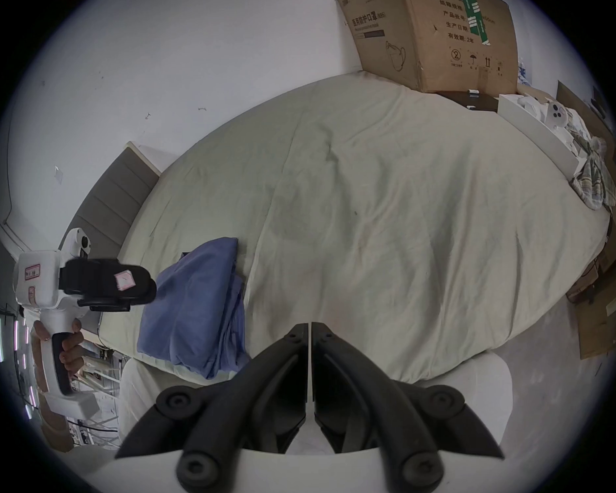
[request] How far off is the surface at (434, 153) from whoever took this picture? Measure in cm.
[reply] 22.9 cm
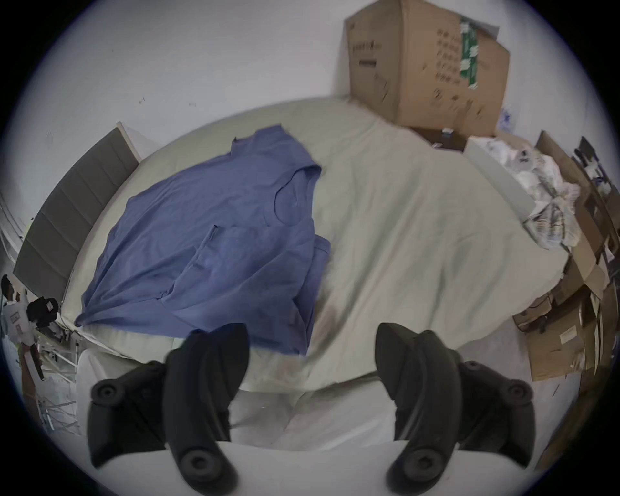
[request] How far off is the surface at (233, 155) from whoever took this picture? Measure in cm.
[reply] 45.3 cm
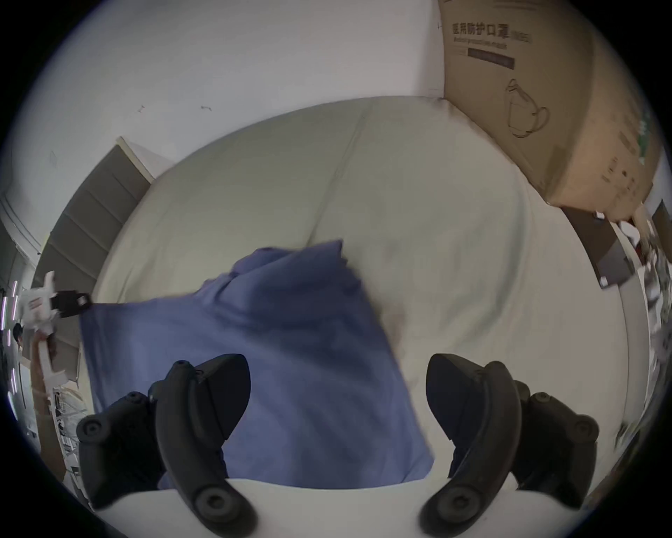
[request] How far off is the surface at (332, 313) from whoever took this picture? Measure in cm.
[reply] 18.7 cm
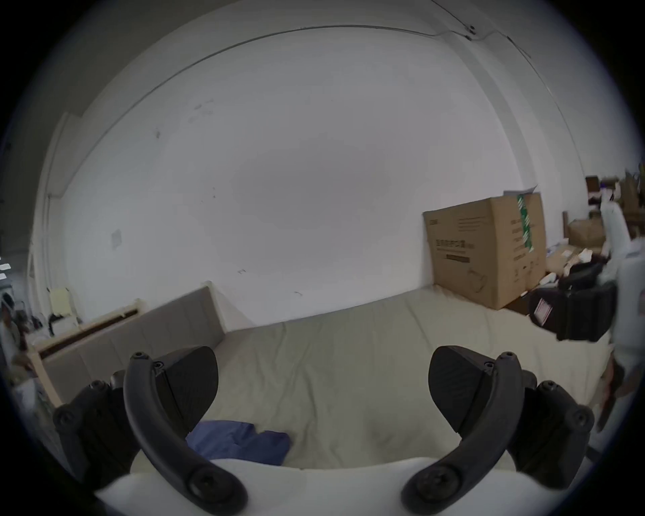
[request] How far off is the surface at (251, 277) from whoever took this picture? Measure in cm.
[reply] 116.6 cm
